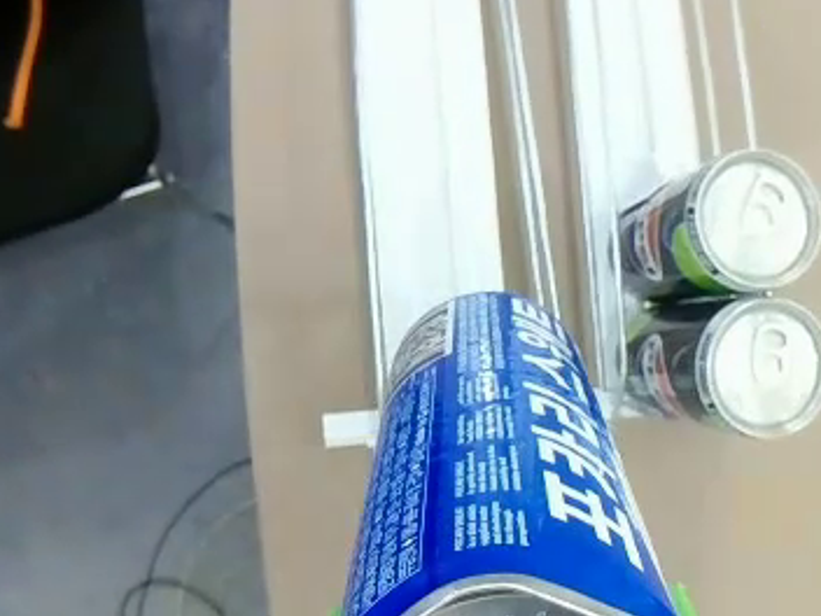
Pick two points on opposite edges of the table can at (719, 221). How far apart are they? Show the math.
True size ≈ 5.2 cm
Edge pixels: (716, 159), (723, 292)
Apparent size = √((723 - 716)² + (292 - 159)²) = 133 px
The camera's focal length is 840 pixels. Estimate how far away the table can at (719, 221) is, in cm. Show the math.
Depth = focal length × true size / apparent size = 840 × 5.2 / 133 = 32.8 cm
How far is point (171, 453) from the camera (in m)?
1.350
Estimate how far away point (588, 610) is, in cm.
10.6
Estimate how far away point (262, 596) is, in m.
1.378
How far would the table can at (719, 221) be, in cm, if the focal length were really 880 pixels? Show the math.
Depth = focal length × true size / apparent size = 880 × 5.2 / 133 = 34.4 cm
